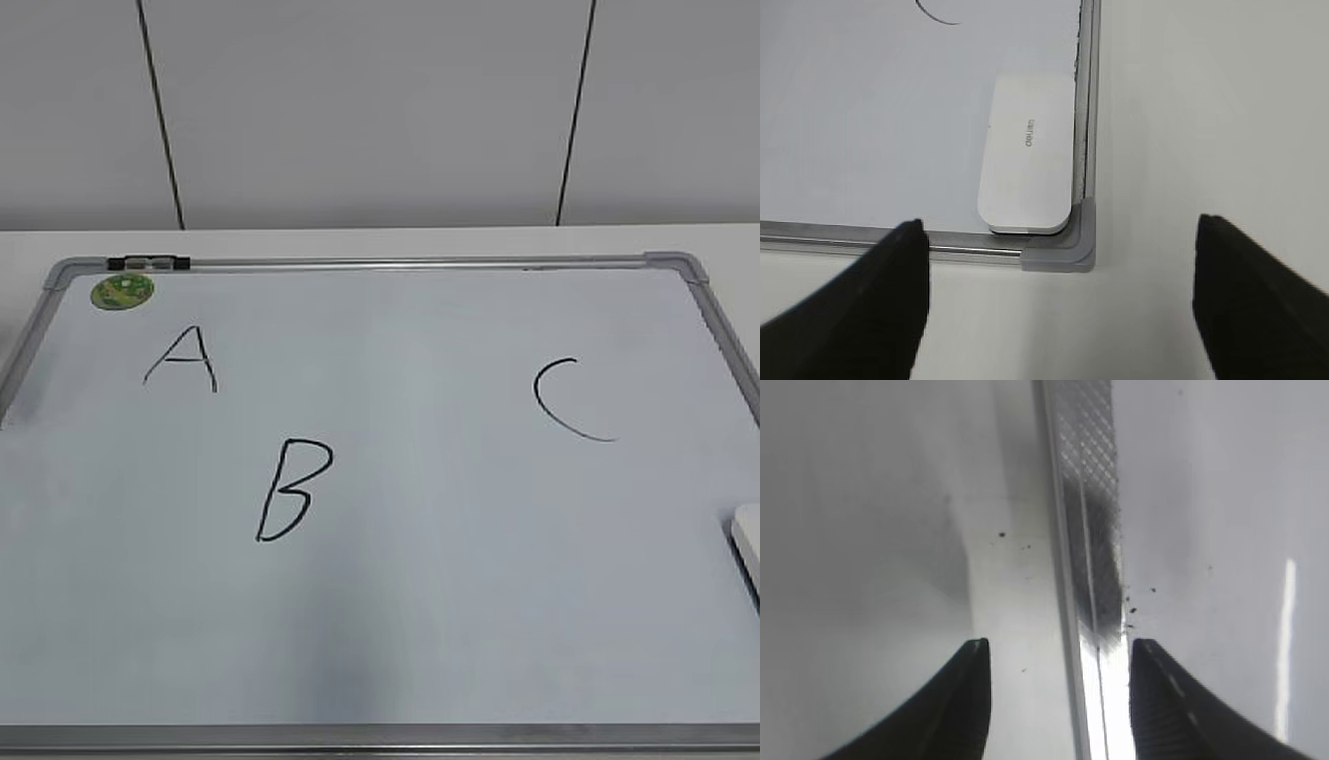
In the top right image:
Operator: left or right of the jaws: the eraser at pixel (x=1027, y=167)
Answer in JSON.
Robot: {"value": "left"}
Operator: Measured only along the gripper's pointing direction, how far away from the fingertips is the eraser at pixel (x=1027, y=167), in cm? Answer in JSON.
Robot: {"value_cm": 20.8}
